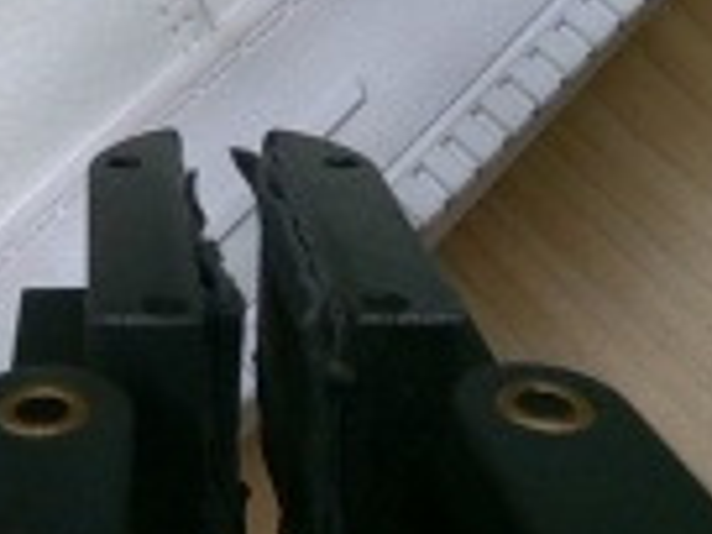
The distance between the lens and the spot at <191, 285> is 8 centimeters.
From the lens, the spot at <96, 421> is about 7 centimeters away.
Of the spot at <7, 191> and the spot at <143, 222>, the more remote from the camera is the spot at <7, 191>.
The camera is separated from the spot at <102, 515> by 6 centimeters.
